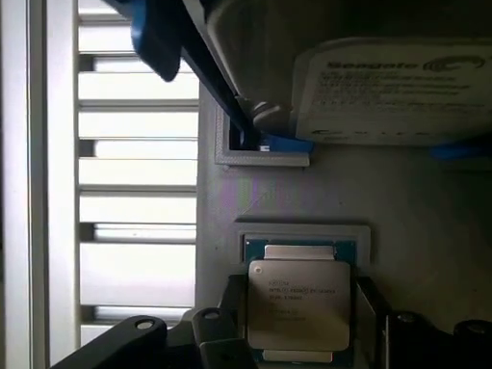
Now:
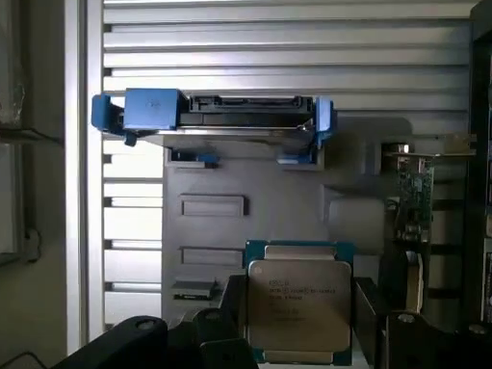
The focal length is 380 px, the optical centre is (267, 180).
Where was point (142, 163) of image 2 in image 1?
[153, 156]
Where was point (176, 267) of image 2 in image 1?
hidden
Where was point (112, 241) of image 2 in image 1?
[95, 306]
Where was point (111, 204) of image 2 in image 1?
[93, 236]
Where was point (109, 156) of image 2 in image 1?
[89, 143]
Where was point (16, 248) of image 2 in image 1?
out of view
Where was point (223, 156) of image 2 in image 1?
[322, 143]
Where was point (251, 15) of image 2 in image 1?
out of view
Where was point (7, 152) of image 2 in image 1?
out of view
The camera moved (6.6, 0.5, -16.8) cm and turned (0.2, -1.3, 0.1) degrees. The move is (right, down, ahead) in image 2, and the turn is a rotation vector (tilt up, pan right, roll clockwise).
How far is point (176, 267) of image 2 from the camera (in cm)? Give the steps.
In image 1: hidden, so can't triangulate
Depth ≈ 33.8 cm
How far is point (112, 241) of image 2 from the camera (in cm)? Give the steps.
In image 1: (95, 306)
Lens distortion: small
With the camera's turn undone = (95, 306) rotated by (-0.2, 1.3, -0.1) degrees = (105, 307)
Shift in y = 307 - 241 = 66 px
Pixels from centre = 307 - 180 = 127 px
Depth = (focal length * move down - pixels from centre * move ahead) / shift = (380 * 0.5 - 127 * (-16.8)) / 66 = (190 - (-2133.6)) / 66 = 2323.6 / 66 = 35.2 cm
